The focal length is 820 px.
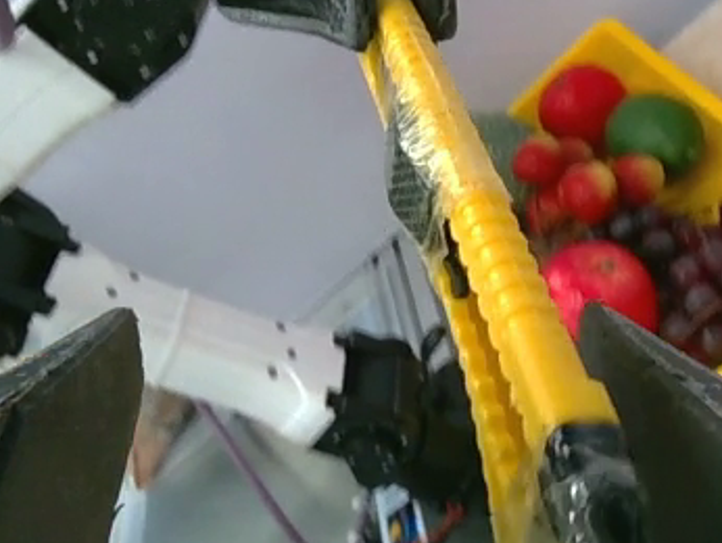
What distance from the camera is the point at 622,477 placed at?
0.086 m

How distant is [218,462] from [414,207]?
82.6cm

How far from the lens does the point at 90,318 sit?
493 millimetres

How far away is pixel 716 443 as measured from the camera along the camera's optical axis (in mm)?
88

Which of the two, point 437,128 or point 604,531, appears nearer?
point 604,531

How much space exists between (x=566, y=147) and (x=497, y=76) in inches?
7.34

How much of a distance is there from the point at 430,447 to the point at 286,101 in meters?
0.362

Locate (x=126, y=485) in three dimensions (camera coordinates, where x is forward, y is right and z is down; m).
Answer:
(0.981, -0.274, 0.249)

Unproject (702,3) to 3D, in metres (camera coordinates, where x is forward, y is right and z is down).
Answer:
(0.755, 0.327, -0.256)

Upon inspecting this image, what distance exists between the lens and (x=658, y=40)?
2.541 ft

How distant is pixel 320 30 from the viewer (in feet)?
0.574

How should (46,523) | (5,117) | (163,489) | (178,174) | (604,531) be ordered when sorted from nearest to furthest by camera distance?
(604,531) < (46,523) < (5,117) < (178,174) < (163,489)

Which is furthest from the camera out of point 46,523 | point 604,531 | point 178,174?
point 178,174

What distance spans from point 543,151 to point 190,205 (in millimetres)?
381

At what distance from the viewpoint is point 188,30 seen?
1.028ft

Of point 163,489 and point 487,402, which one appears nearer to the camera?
point 487,402

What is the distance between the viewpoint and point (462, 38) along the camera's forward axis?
2.471 ft

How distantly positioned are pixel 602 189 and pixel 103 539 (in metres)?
0.482

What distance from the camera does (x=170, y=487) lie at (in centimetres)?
95.9

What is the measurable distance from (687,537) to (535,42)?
0.724 m

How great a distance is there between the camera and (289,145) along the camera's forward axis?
2.635 feet

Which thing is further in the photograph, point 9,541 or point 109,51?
point 109,51

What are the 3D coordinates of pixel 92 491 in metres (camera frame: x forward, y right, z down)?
(0.123, -0.039, 0.032)
